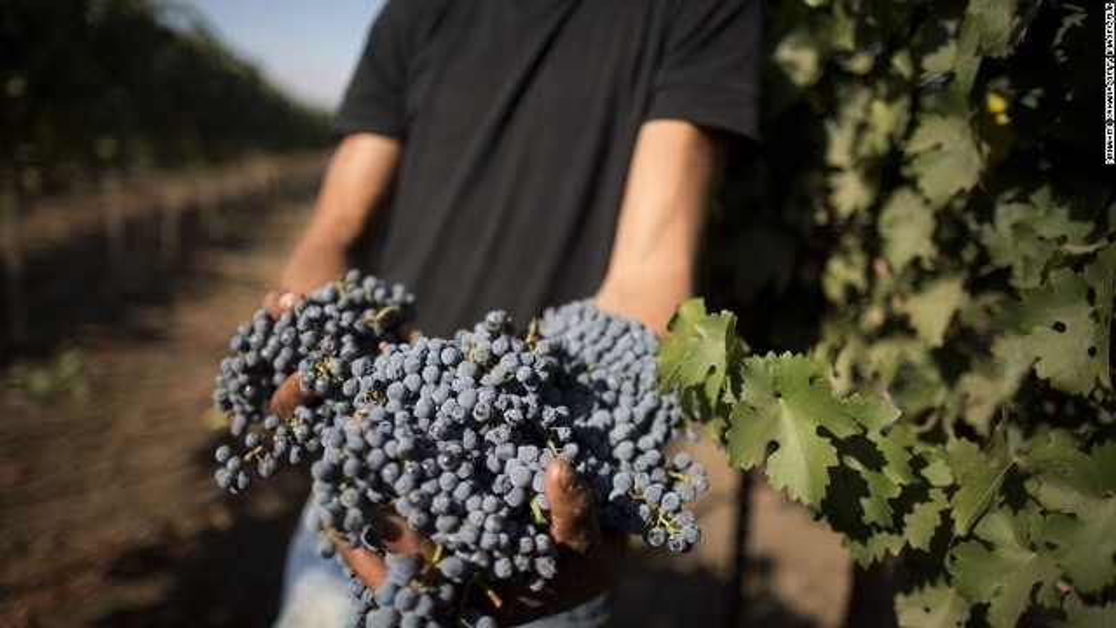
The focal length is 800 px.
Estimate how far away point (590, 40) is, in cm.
69.7
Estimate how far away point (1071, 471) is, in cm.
44.0
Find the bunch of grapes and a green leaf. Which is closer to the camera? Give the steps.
Bunch of grapes: at (306, 354), depth ≈ 53.1 cm
Green leaf: at (787, 424), depth ≈ 47.4 cm
Compare the depths: 47.4 < 53.1
Closer to the camera: green leaf
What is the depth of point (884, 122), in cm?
64.3
